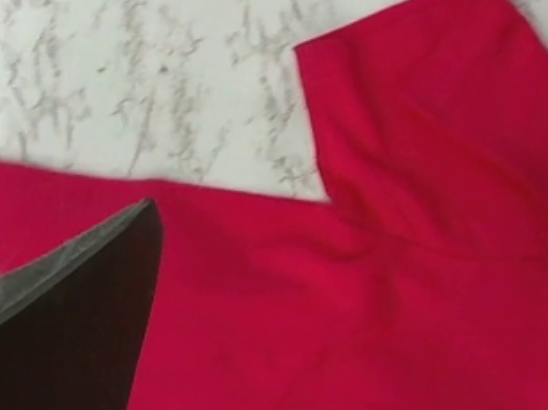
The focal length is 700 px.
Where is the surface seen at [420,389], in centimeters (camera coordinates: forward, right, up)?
(33.1, 6.9, -8.6)

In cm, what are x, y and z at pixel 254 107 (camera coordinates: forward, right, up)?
(37.1, -1.0, 5.2)

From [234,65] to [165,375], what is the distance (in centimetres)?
16.3

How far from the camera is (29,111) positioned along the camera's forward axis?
0.408 m

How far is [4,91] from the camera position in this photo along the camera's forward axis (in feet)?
1.360

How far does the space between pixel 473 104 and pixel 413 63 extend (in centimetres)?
3.8

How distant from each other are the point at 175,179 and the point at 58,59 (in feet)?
0.339

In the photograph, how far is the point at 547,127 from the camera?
0.324m

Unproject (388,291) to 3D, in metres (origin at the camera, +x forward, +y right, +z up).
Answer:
(0.339, 0.056, -0.041)

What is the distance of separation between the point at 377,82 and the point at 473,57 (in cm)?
5.1

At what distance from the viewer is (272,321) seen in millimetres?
354

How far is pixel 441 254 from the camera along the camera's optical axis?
1.094 feet

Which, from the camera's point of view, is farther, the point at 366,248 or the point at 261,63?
the point at 261,63

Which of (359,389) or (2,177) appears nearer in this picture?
(359,389)

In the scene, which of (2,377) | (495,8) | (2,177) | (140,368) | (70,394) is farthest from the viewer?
(2,177)

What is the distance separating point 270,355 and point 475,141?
0.474 feet

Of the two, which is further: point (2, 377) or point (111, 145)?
point (111, 145)

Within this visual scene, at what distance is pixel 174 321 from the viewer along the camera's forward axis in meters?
0.367

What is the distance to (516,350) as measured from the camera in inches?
12.58

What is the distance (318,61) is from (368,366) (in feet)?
0.505

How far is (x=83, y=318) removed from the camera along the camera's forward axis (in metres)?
0.117

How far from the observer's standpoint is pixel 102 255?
0.409 ft

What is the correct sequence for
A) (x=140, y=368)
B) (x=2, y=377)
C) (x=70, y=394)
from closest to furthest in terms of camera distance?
1. (x=2, y=377)
2. (x=70, y=394)
3. (x=140, y=368)
